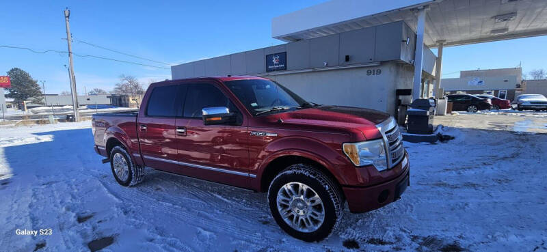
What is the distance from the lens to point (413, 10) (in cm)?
949

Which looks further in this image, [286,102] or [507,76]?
[507,76]

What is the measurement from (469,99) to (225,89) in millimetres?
21267

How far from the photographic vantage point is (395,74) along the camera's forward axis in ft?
30.5

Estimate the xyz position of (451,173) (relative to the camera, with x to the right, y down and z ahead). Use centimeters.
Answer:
(346, 92, 470)

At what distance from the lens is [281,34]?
1413 cm

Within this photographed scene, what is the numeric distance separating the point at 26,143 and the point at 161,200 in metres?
9.49

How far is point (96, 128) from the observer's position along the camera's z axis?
5.15m

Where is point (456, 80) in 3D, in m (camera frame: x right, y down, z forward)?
(30.69, -7.57, 40.59)

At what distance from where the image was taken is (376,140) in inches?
97.4

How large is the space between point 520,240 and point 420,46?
869cm

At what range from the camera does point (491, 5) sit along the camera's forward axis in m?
9.73

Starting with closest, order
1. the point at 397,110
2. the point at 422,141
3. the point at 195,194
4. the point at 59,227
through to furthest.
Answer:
the point at 59,227
the point at 195,194
the point at 422,141
the point at 397,110

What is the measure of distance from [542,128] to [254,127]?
1286 centimetres

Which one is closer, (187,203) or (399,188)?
(399,188)

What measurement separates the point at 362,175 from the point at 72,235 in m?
3.47

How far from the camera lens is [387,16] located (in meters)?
10.6

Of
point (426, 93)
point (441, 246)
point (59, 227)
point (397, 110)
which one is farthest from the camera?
point (426, 93)

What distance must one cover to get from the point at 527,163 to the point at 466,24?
10342 mm

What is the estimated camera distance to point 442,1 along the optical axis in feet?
30.2

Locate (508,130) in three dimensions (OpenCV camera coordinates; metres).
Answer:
(8.71, 0.18, 8.98)

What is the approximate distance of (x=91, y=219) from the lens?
11.0 feet

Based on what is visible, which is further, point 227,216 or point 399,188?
point 227,216
